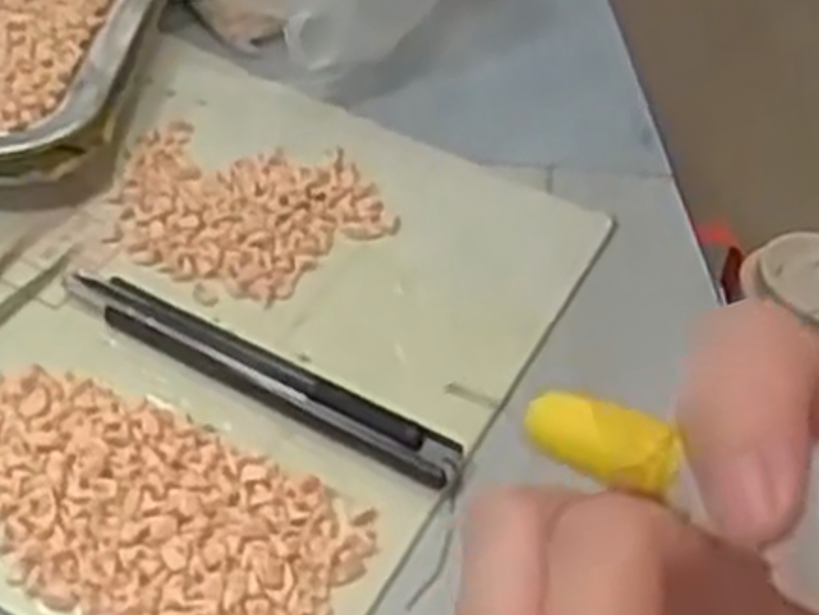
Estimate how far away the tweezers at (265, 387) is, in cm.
39.4
